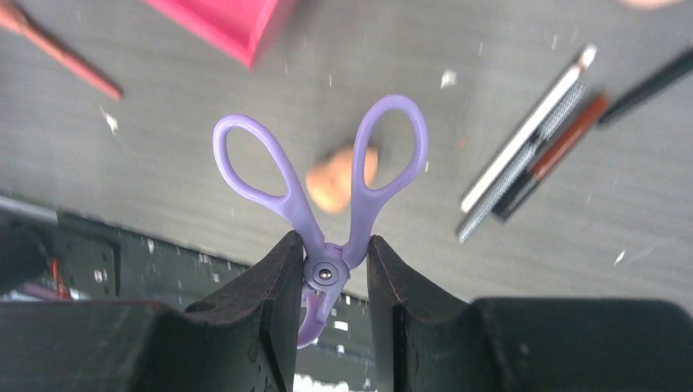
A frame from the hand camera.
When the spot at (605, 158) and the spot at (480, 279) are compared by camera distance, the farther is the spot at (480, 279).
Comparing the spot at (153, 189) with the spot at (557, 161), the nearer to the camera is the spot at (557, 161).
Looking through the camera, the spot at (292, 218) is about 134 millimetres away.
A string stretched from the spot at (345, 42) to the spot at (292, 218) would measure 165 millimetres.
The scene depth at the spot at (345, 42) is 248 millimetres.
By my estimate, the spot at (438, 118) is 253 millimetres from the camera.
